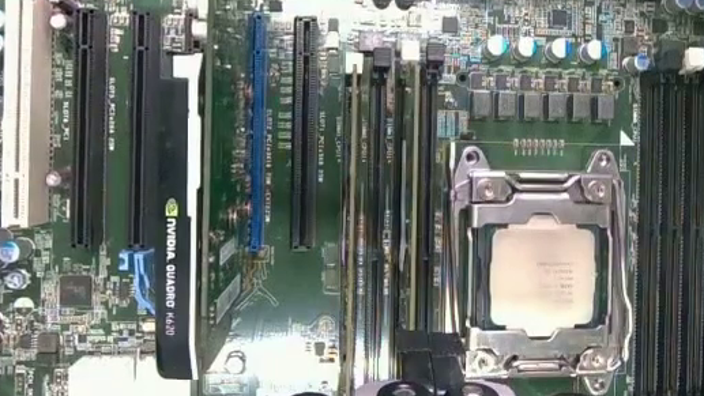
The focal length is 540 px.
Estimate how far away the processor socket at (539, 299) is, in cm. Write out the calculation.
Actual size ≈ 8.3 cm
Edge pixels: (537, 375), (543, 171)
Size in pixels = √((543 - 537)² + (375 - 171)²) = 204 px
Distance = focal length × actual size / size in pixels = 540 × 8.3 / 204 = 22.0 cm
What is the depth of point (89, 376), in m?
0.20
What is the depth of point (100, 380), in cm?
19.8
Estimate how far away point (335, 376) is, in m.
0.22
